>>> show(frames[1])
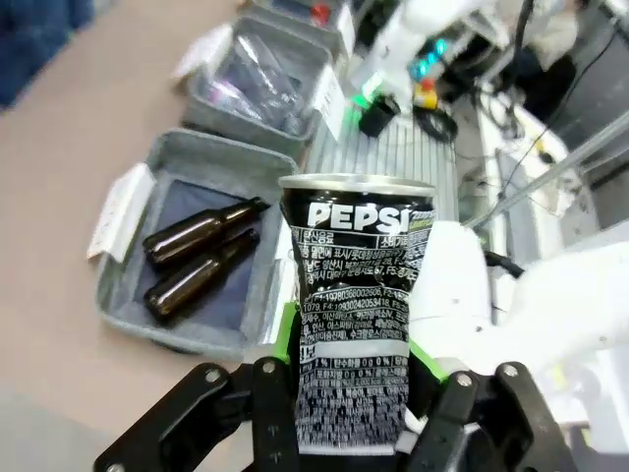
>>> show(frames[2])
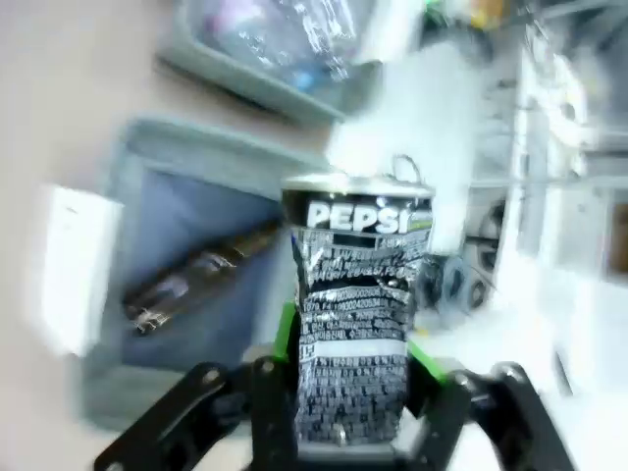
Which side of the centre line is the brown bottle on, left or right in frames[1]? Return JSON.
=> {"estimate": "left"}
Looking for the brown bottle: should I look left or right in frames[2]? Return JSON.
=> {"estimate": "left"}
